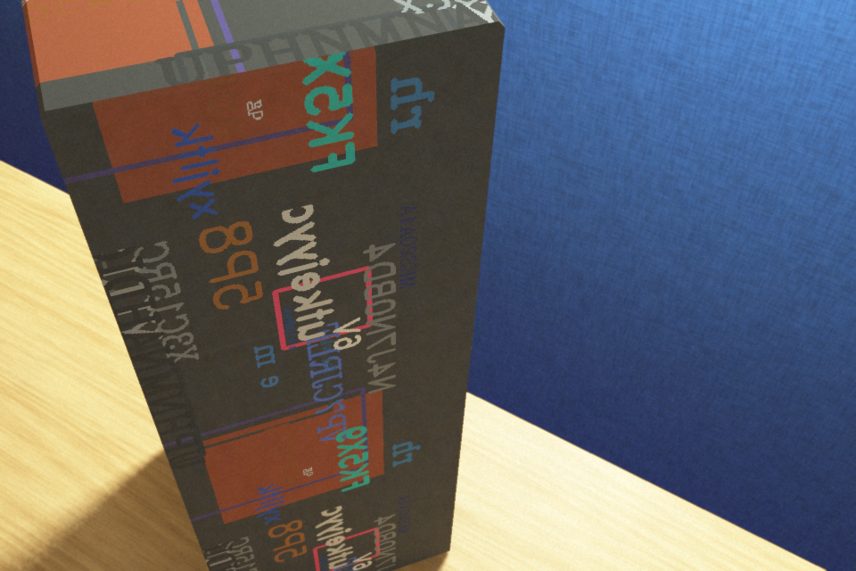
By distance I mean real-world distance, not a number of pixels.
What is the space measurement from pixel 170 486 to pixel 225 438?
0.388 feet

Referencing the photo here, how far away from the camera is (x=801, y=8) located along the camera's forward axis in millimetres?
534

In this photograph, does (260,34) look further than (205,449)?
No

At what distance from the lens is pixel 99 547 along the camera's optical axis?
0.30 metres

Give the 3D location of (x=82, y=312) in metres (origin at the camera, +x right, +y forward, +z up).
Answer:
(-0.132, 0.360, -0.010)

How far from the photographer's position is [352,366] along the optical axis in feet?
0.67

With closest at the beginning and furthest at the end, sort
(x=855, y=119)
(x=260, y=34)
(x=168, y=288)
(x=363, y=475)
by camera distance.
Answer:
(x=260, y=34)
(x=168, y=288)
(x=363, y=475)
(x=855, y=119)

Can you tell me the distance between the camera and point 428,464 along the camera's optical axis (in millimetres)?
252

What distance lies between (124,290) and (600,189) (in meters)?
0.58

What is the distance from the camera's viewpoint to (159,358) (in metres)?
0.18

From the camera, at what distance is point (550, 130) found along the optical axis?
0.69 meters

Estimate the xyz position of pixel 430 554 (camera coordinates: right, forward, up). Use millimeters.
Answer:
(1, 298, -85)

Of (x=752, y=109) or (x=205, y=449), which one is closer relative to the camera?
(x=205, y=449)

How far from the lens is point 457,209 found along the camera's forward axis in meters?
0.18

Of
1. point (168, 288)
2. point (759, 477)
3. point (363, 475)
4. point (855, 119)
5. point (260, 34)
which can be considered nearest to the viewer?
point (260, 34)

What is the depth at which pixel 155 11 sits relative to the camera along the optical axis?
14.9 centimetres

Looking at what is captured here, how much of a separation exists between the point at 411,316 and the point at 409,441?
0.170 feet

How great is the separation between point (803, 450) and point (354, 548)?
614 millimetres

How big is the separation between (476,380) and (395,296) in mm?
790

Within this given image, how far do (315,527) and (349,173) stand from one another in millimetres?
128

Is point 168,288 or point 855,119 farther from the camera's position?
point 855,119

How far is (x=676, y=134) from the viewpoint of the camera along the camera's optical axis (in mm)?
637

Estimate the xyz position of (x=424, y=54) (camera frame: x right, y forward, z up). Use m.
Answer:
(0.000, 0.149, 0.036)
